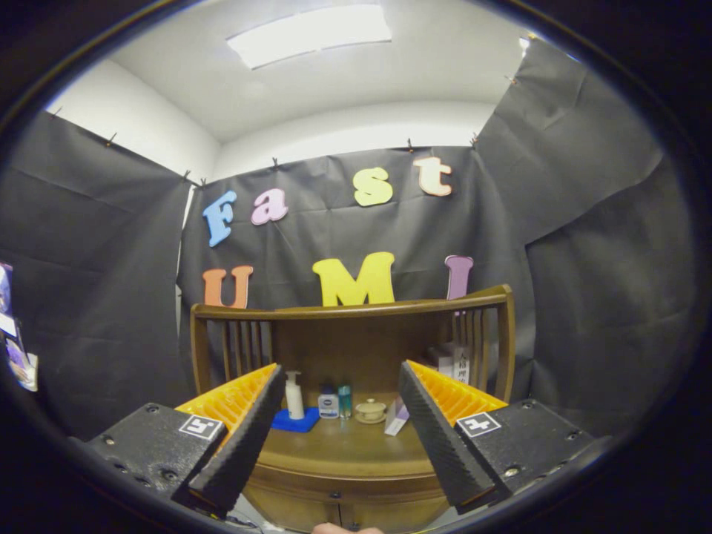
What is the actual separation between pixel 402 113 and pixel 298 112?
113.1 cm

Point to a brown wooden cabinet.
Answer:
(348, 475)

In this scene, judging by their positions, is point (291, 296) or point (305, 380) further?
point (291, 296)

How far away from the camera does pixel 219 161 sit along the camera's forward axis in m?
2.155

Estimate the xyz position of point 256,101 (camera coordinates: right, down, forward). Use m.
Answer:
(-1.034, -2.085, 1.794)

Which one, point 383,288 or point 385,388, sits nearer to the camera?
point 385,388

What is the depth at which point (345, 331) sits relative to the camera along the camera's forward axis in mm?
642

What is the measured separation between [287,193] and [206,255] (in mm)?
601

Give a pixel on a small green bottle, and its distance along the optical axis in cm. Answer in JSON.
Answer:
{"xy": [343, 400], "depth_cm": 55.3}

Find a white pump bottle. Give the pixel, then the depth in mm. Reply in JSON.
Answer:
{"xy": [294, 395], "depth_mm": 539}

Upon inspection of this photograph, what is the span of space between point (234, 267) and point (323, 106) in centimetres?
220.0

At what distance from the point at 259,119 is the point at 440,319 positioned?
2868 mm

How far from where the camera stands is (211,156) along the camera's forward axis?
2165 millimetres

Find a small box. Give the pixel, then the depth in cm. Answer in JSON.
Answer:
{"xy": [395, 417], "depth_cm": 44.5}

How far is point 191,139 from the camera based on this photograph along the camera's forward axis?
70.97 inches

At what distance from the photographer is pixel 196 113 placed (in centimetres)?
170.5

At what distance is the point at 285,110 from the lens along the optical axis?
6.499 ft

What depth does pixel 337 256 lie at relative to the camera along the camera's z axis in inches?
41.57

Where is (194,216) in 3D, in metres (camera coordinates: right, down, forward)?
(-1.018, -0.379, 1.233)

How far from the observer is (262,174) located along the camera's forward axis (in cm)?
128.2

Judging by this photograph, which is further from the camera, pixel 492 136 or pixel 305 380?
pixel 492 136
